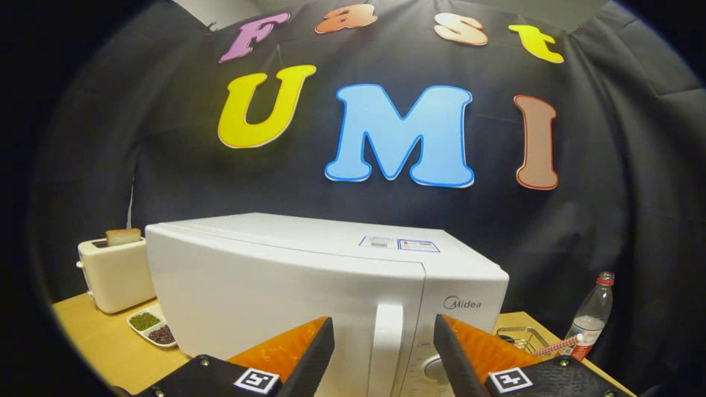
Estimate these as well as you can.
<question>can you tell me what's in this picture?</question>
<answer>a gripper with orange and black fingers is in front of a white midea microwave on a wooden table, with a toaster, a small dish of beans and a bottle nearby and colorful letters spelling fast umi on a black curtain behind.</answer>
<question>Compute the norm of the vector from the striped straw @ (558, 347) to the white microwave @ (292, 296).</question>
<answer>About 322 mm apart.</answer>
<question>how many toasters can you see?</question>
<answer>just one</answer>
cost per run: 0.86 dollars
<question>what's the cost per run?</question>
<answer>it's 0.86 dollars per run.</answer>
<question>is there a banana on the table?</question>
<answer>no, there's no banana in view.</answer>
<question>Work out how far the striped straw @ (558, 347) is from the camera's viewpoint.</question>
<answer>About 160 mm.</answer>
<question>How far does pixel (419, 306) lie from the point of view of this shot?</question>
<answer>Around 154 mm.</answer>
